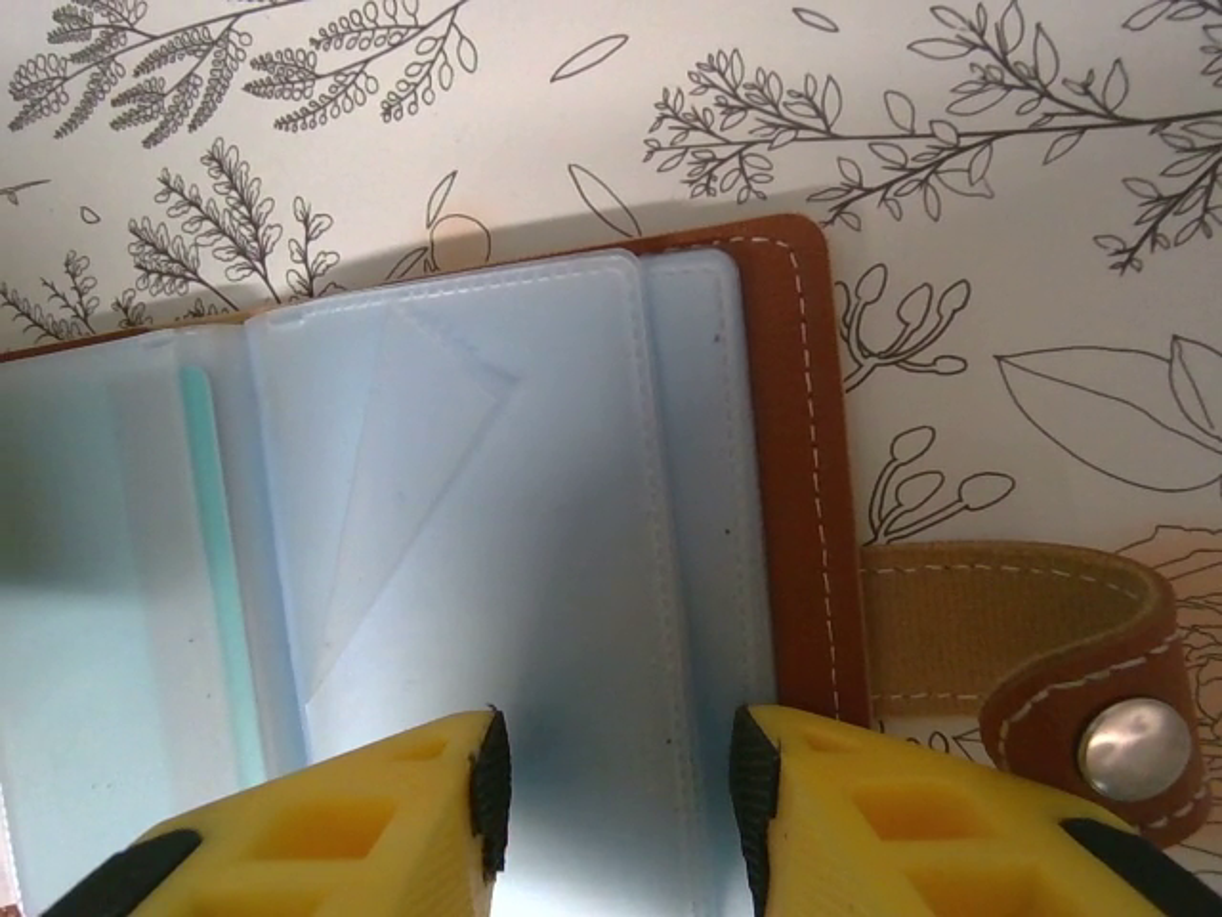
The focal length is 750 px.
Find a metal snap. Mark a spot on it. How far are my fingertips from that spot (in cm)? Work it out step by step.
Where the fingertips would meet: pixel (626, 742), depth ≈ 9.3 cm
Metal snap: pixel (1127, 734), depth ≈ 8.1 cm
Forward = object depth - fingertip depth = 8.1 - 9.3 = -1.2 cm
Right of the fingertips ≈ 5.5 cm
Down from the fingertips ≈ -0.5 cm
Straight-line distance = √(forward² + right² + down²) = √((-1.2)² + 5.5² + (-0.5)²) = 5.7 cm
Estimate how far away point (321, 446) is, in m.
0.105
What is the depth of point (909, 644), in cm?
9.1
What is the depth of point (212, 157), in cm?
11.4
